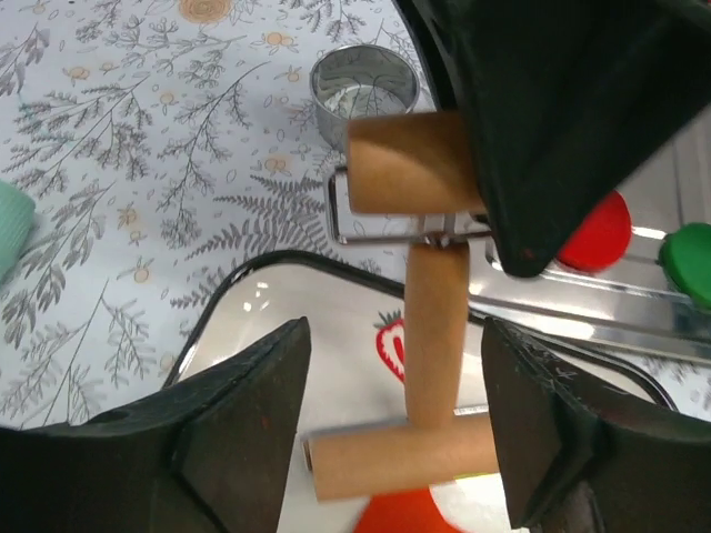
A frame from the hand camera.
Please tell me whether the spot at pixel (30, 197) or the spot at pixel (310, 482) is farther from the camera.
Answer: The spot at pixel (30, 197).
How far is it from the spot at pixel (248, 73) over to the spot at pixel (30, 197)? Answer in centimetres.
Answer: About 16.3 cm.
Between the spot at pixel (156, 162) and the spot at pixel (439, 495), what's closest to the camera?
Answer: The spot at pixel (439, 495).
